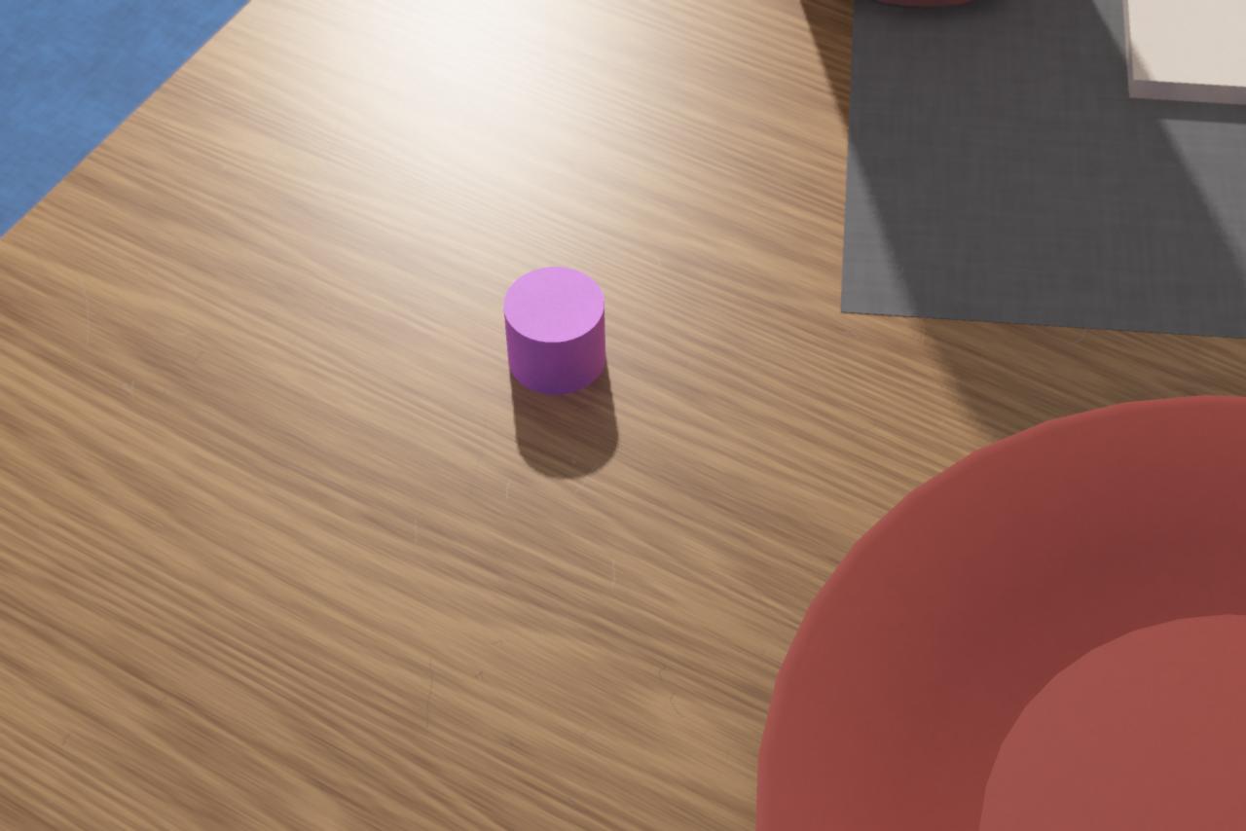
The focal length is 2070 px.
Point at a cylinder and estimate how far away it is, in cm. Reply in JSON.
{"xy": [555, 330], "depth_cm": 49.9}
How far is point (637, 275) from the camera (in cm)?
53.7
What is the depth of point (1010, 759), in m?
0.44
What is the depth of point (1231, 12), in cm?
58.7
